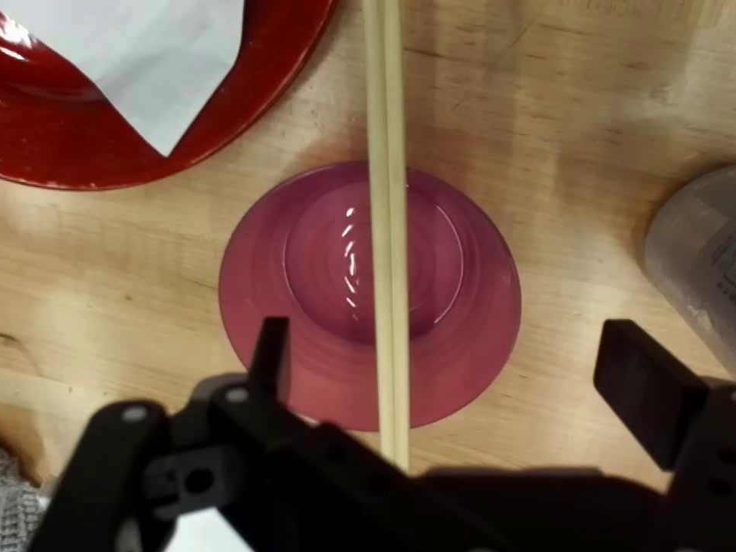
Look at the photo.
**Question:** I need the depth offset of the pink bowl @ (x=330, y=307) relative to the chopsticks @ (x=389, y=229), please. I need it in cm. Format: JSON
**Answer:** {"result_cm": 7.1}

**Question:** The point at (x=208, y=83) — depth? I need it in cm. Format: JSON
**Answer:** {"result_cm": 21.3}

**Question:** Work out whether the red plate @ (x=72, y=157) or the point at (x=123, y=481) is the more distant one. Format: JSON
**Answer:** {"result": "red plate @ (x=72, y=157)"}

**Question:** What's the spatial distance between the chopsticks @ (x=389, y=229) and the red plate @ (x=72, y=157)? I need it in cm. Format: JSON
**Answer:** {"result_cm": 13.9}

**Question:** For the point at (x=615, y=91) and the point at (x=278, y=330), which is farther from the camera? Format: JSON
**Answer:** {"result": "point at (x=615, y=91)"}

